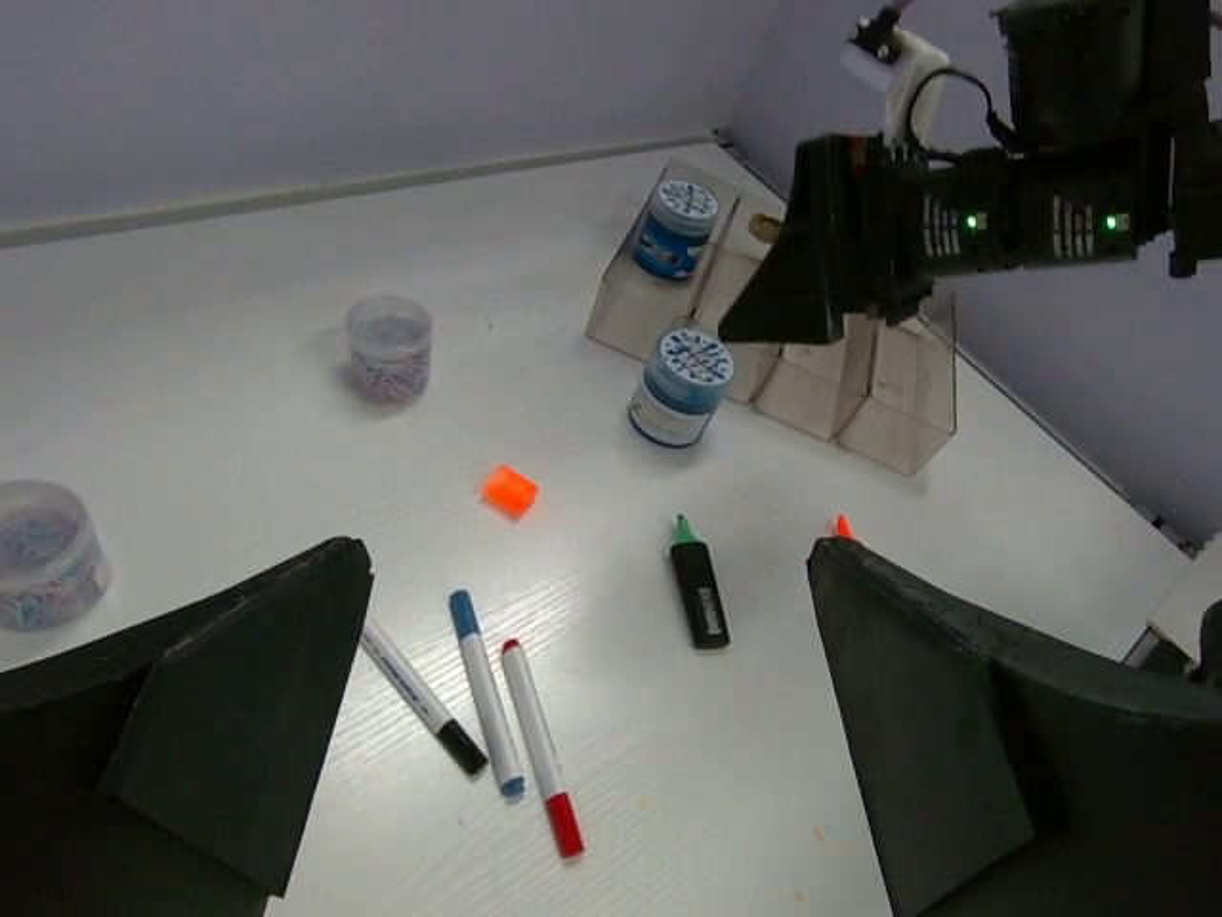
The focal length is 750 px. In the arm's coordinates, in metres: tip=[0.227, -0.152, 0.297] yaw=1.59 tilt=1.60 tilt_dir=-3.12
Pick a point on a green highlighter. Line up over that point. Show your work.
Green highlighter: at (690, 553)
Going straight down, the gripper lands at: (446, 878)
Error right in the picture ≈ 0.136 m
Error up in the picture ≈ 0.203 m
Picture right, in the arm's axes = (cos(yaw), sin(yaw)) = (cos(1.59), sin(1.59)) = (-0.019, 1.000)
Picture up, in the arm's axes = (-sin(yaw), cos(yaw)) = (-1.000, -0.019)
Move = error right × picture right + error up × picture up = 0.136 × (-0.019, 1.000) + 0.203 × (-1.000, -0.019) = (-0.206, 0.132) m
Target = tip + move = (0.227, -0.152) + (-0.206, 0.132) = (0.021, -0.020) m
Length of the move = √((-0.206)² + 0.132²) = 0.245 m
Already lined up (within 0.02 m)? 0.245 ≥ 0.02, so no
